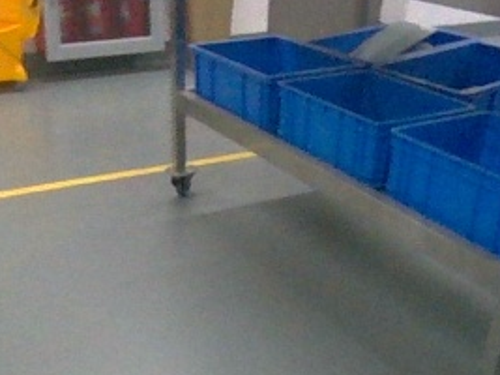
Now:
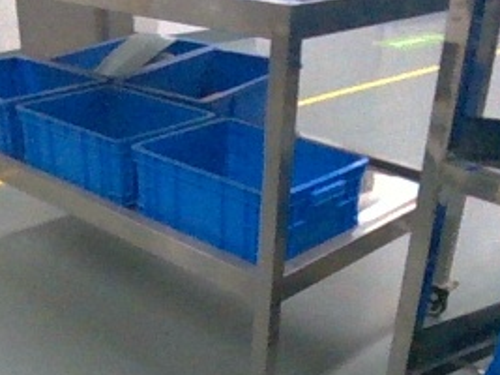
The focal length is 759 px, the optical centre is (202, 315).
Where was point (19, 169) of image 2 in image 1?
[272, 143]
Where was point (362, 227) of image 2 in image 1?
out of view
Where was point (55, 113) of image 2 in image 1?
[315, 92]
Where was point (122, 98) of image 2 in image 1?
[379, 83]
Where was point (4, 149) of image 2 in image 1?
[260, 122]
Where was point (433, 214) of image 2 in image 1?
out of view
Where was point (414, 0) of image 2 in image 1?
out of view
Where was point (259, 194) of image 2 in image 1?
out of view
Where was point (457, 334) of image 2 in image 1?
out of view
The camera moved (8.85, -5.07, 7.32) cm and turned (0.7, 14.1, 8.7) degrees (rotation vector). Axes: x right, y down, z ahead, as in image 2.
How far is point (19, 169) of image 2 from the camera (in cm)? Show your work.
Match in image 1: (272, 143)
Lens distortion: small
Without the rotation = (272, 143) rotated by (-0.7, -14.1, -8.7) degrees = (58, 156)
Shift in x = 58 - 19 = 39 px
Pixels from centre = 58 - 202 = -144 px
Depth = (focal length × move right - pixels from centre × move ahead) / shift = (759 × 8.85 - (-144) × 7.32) / 39 = (6717.15 - (-1054.08)) / 39 = 7771.23 / 39 = 199.3 cm
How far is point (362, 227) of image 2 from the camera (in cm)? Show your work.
Match in image 1: out of view, so can't triangulate
Depth by eye ≈ 169.1 cm
